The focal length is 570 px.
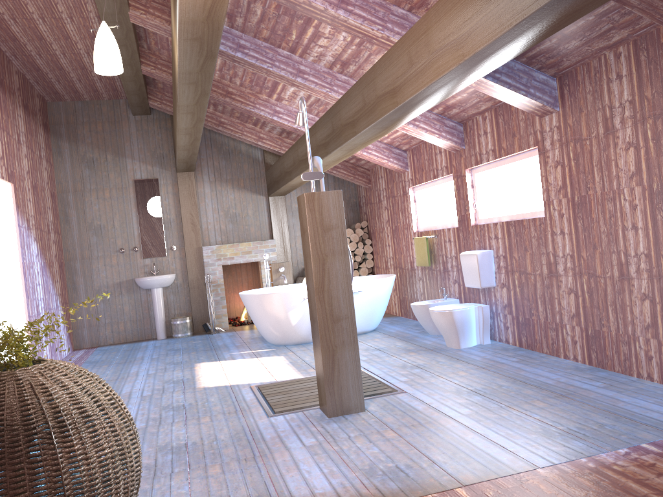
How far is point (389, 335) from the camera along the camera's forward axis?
6683 mm

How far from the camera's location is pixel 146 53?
6606mm

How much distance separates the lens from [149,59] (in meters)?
6.61

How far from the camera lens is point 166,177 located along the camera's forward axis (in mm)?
8767

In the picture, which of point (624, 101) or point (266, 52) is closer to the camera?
point (624, 101)

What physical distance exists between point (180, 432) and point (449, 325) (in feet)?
8.99

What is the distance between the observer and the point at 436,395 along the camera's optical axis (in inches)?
157

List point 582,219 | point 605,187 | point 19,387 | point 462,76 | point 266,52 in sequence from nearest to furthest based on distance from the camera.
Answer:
point 19,387, point 462,76, point 605,187, point 582,219, point 266,52

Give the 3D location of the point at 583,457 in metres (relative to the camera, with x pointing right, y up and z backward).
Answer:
(1.18, -0.99, -2.70)

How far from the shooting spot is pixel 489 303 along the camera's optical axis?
5735mm

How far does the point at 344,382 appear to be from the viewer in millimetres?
3773

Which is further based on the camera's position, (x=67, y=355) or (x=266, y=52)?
(x=67, y=355)

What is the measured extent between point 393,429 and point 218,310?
5.73 m

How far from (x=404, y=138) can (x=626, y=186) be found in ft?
11.0

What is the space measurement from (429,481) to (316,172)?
220cm

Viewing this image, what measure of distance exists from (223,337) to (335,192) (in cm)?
475

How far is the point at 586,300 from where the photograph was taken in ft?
14.2

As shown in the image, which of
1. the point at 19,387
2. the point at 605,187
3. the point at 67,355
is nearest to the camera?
the point at 19,387

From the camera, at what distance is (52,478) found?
6.85ft

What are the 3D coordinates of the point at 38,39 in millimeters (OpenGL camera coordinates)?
(-3125, 2227, -6124)

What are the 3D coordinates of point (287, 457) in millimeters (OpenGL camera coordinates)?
(-237, -1136, -3113)

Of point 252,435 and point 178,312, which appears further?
point 178,312

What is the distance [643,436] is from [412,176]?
15.8 ft
